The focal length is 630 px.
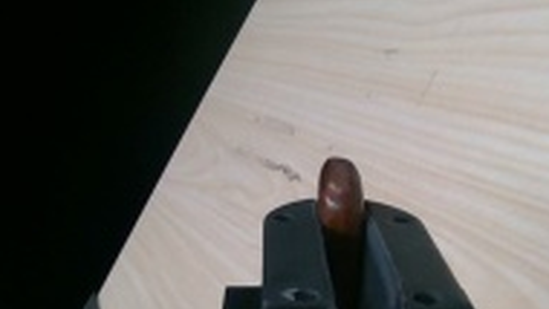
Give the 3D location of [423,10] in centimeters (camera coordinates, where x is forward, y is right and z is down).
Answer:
(32.6, 7.6, -7.3)

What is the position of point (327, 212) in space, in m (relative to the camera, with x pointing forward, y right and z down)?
(0.099, 0.008, 0.009)

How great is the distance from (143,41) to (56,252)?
0.394 m

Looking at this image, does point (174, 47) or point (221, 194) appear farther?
point (174, 47)

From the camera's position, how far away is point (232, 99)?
477mm

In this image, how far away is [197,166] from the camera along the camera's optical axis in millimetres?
474

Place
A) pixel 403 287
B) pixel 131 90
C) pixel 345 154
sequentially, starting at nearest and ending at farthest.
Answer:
pixel 403 287
pixel 345 154
pixel 131 90

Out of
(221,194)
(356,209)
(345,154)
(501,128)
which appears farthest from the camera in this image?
(221,194)

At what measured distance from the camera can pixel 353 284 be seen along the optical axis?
99 millimetres

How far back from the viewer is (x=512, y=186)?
0.226 metres

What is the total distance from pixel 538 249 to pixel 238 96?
0.979 ft

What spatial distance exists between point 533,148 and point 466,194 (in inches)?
1.19

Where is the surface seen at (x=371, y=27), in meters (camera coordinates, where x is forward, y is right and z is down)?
(0.361, 0.054, -0.071)

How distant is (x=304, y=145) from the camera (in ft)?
1.175

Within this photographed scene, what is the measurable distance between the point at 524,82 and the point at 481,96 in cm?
2.0

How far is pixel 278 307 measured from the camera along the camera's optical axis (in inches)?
2.89

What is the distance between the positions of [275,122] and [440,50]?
131 mm

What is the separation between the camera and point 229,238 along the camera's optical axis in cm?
37.9

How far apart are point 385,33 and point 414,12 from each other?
2.0 cm

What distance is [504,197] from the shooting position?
227 mm

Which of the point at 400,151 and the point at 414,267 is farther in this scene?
the point at 400,151

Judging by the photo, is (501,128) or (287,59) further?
(287,59)

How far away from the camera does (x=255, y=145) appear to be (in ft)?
1.347
